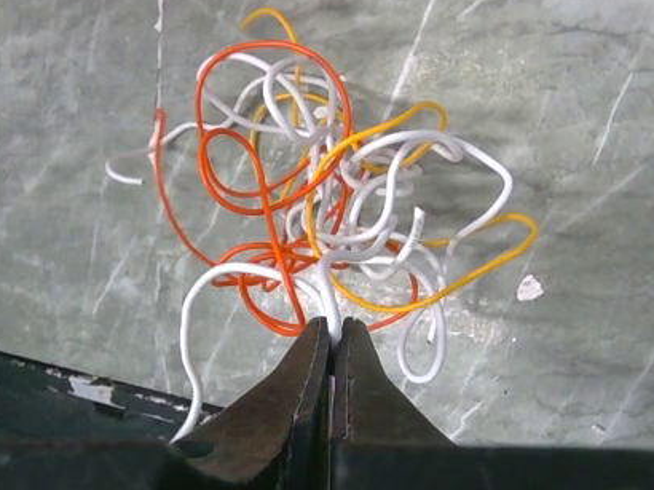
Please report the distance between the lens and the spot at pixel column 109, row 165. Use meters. The spot at pixel column 109, row 165 sits about 0.307 m away.
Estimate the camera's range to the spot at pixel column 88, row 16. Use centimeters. Around 30.6 cm.
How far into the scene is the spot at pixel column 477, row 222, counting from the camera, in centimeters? Around 22.7 cm.
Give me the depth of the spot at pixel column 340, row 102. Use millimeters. It's 238 mm away.
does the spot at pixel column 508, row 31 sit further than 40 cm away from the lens Nope.
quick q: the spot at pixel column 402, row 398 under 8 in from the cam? Yep.
